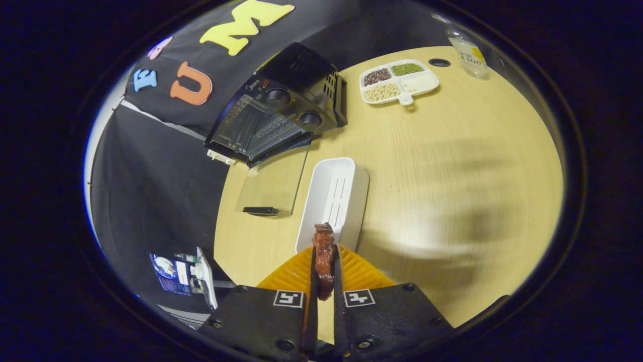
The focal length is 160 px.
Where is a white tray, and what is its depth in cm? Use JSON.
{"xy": [334, 201], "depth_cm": 24.2}
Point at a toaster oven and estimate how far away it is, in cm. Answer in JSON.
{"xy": [281, 108], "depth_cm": 22.8}
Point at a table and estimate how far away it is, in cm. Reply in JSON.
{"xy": [452, 176], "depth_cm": 15.4}
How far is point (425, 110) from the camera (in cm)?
20.1
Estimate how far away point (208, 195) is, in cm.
75.9
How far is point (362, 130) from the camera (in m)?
0.274
